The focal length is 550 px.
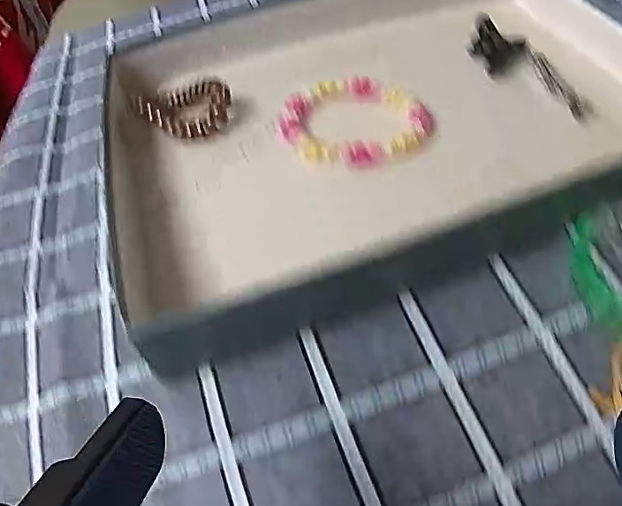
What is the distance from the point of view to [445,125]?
10.26 inches

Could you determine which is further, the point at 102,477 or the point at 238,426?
the point at 238,426

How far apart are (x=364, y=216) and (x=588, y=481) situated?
13.7 cm

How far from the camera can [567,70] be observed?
0.937ft

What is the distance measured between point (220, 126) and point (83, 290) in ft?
0.368

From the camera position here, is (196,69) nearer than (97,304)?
No

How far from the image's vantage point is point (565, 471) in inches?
5.90

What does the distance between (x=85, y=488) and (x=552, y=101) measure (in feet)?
0.916

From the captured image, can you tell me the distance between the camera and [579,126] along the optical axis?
25.0 cm

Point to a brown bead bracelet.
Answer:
(193, 109)

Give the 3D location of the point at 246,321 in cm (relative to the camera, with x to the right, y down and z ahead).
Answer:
(-2.2, 2.3, 18.0)

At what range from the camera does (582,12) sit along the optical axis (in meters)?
0.293

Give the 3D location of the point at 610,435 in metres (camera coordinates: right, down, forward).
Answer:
(0.098, 0.062, 0.154)

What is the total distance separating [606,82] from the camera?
0.905 feet

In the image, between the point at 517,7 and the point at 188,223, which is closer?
the point at 188,223

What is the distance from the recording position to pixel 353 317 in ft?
0.656

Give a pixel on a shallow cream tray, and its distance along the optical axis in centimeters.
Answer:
[171, 262], 22.6 centimeters

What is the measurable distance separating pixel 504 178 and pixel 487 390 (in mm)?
104

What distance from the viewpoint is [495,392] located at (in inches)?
6.79
